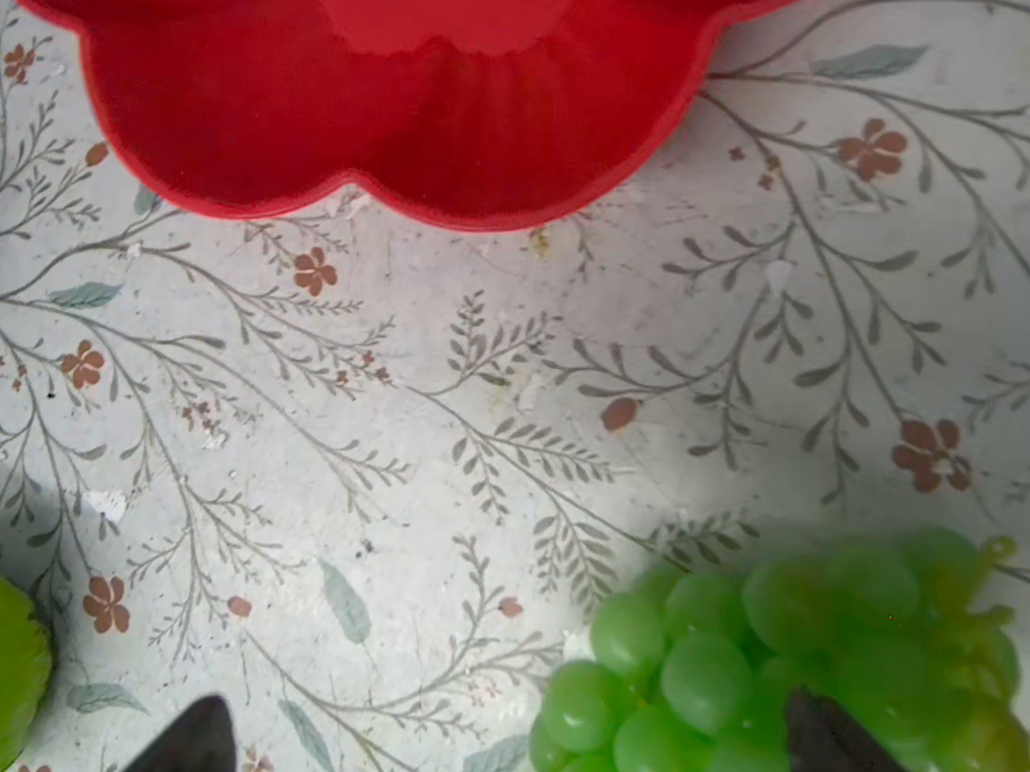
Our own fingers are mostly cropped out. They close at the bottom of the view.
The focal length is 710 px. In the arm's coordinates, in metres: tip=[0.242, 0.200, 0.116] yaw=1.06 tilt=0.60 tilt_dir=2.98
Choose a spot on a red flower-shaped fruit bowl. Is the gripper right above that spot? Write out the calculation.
Red flower-shaped fruit bowl: pixel (396, 6)
Spot straight below the gripper: (591, 564)
Gap right in the picture ≈ -0.058 m
Gap up in the picture ≈ 0.154 m
Picture right, in the arm's axes = (cos(yaw), sin(yaw)) = (cos(1.06), sin(1.06)) = (0.489, 0.872)
Picture up, in the arm's axes = (-sin(yaw), cos(yaw)) = (-0.872, 0.489)
Move = gap right × picture right + gap up × picture up = -0.058 × (0.489, 0.872) + 0.154 × (-0.872, 0.489) = (-0.163, 0.025) m
Target = tip + move = (0.242, 0.200) + (-0.163, 0.025) = (0.079, 0.225) m
Distance to move = √((-0.163)² + 0.025²) = 0.165 m
Lined up (within 0.02 m)? 0.165 ≥ 0.02, so no
